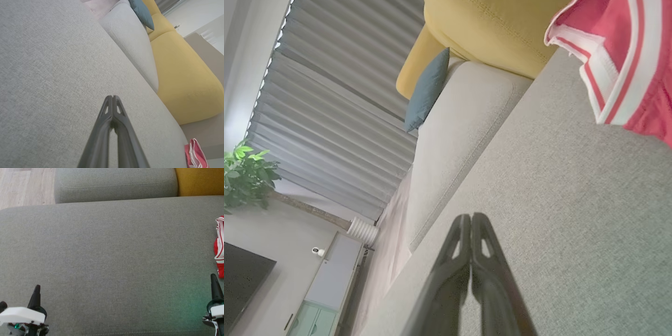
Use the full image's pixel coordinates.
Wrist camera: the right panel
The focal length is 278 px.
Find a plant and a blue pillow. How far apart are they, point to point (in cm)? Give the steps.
Plant: at (242, 178), depth: about 305.2 cm
Blue pillow: at (428, 88), depth: about 169.3 cm
Offset across the image: about 233.0 cm
Depth offset = 305.2 - 169.3 = 135.9 cm
Total distance = sqrt(offset across the image^2 + depth offset^2) = sqrt(233.0^2 + 135.9^2) = 269.7 cm
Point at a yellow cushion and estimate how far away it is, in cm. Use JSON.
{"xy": [490, 14], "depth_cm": 49.4}
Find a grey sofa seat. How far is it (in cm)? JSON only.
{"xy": [614, 257], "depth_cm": 16.8}
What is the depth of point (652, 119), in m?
0.158
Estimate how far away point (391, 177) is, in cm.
414.5
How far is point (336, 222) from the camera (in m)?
3.558
